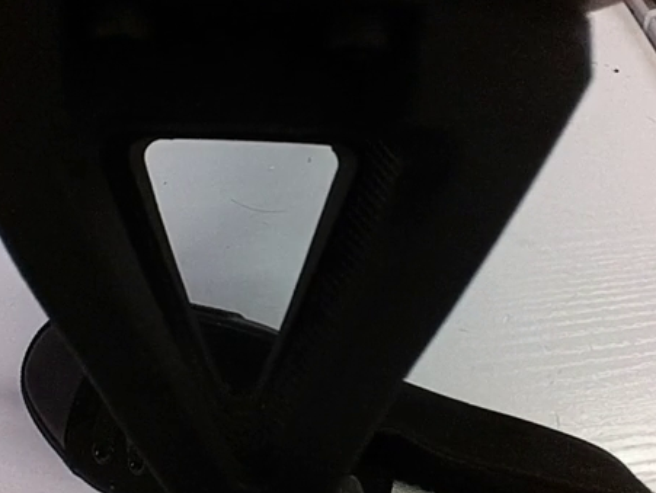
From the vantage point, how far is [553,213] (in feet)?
0.698

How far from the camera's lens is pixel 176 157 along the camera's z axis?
297 mm

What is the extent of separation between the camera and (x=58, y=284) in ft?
0.131

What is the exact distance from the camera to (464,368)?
0.186 metres

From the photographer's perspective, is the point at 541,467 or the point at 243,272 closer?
the point at 541,467

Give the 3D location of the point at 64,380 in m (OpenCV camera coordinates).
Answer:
(-0.104, 0.053, 0.172)

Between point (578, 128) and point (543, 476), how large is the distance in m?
0.189

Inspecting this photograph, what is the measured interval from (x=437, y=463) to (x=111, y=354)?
10.6cm

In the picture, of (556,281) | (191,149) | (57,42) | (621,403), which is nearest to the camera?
(57,42)

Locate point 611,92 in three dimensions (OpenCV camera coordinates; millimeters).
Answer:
(163, -88, 244)

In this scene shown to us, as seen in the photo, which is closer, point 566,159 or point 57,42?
point 57,42

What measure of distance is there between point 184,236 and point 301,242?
0.068m

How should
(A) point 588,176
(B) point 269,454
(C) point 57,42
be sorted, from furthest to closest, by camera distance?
(A) point 588,176 → (B) point 269,454 → (C) point 57,42

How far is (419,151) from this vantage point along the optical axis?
0.131ft

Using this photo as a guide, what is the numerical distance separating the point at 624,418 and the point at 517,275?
0.248 ft

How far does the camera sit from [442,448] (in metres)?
0.125

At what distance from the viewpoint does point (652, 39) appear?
0.258 m

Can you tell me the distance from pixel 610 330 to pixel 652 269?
0.122ft

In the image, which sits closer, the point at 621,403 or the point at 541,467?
the point at 541,467

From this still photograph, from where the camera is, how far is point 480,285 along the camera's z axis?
0.666 feet

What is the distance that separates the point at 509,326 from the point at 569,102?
0.166 metres

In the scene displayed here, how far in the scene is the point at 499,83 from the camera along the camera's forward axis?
37 mm

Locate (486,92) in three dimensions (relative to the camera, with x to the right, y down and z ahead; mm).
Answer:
(13, -12, 37)
